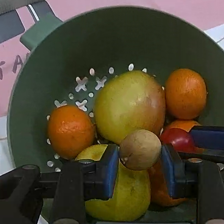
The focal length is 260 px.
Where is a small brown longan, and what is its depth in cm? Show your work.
Position in the image: (140, 150)
Opposite edges: (140, 129), (140, 170)
Span in pixels = 170 - 129 = 41 px
True span: about 2.3 cm
Distance = focal length * true span / span in pixels = 260 * 2.3 / 41 = 14.6 cm
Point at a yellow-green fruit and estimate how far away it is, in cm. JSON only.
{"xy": [120, 197], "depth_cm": 14.9}
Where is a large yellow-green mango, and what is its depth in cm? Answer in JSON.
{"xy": [129, 110], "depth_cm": 20.0}
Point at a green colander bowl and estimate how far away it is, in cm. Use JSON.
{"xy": [127, 30], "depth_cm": 22.4}
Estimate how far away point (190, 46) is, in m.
0.236
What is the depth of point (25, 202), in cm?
7.1
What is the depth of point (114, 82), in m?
0.208
